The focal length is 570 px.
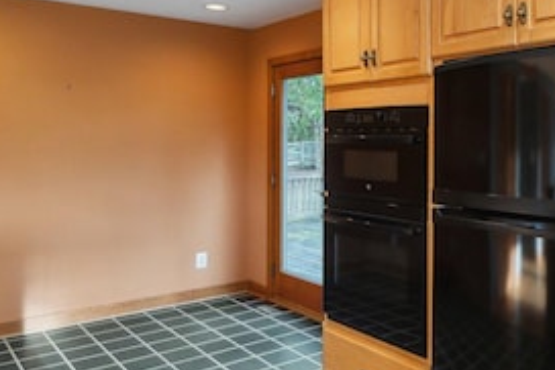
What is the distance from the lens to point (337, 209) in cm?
282

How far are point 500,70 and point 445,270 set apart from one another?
0.79 m

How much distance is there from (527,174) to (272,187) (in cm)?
332

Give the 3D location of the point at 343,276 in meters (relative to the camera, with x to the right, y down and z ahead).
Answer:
(0.34, 0.44, 2.80)

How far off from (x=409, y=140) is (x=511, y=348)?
92 cm

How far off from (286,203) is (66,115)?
5.68 ft

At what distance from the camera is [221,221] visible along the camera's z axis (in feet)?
17.0

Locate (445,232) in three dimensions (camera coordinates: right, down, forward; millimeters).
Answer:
(640, 179, 2094)

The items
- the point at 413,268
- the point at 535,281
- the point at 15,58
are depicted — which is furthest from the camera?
the point at 15,58

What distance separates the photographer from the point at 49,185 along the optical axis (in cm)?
456

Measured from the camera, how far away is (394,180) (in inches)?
95.9

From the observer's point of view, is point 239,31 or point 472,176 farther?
point 239,31

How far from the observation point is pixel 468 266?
199 cm

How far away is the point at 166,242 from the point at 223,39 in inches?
68.4

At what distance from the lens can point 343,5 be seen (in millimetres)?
2712

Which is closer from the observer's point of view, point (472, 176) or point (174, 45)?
point (472, 176)

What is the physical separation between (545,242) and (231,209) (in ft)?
12.2

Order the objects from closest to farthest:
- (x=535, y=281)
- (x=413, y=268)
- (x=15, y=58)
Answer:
(x=535, y=281) < (x=413, y=268) < (x=15, y=58)

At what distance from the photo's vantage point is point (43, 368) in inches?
152

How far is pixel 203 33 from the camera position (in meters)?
4.98

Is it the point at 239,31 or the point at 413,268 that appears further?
the point at 239,31

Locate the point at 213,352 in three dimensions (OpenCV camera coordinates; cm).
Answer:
(-35, 103, 390)

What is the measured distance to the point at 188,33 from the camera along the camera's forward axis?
16.2ft
